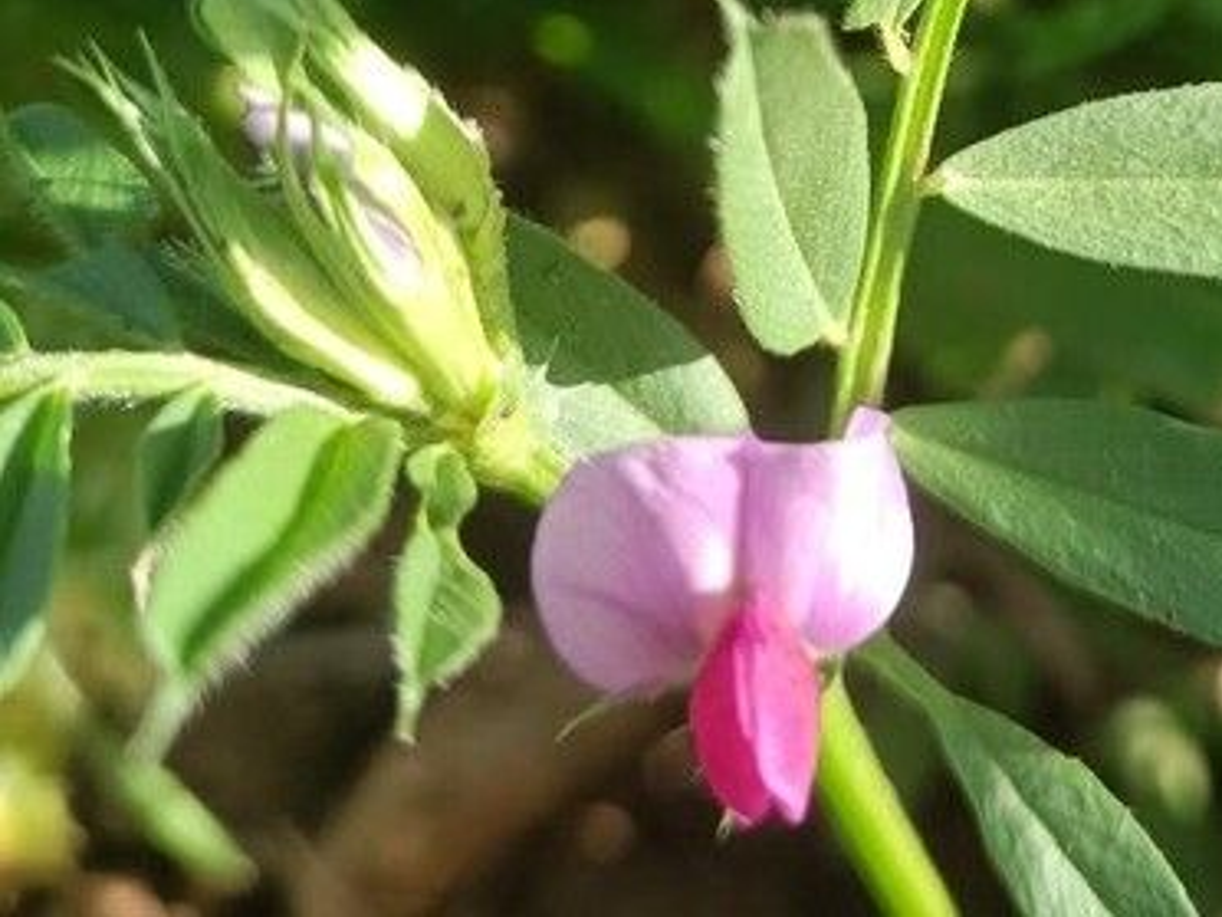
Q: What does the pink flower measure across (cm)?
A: 1.1 centimeters
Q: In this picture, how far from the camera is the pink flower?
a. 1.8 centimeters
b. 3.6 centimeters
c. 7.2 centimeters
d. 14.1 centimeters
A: d
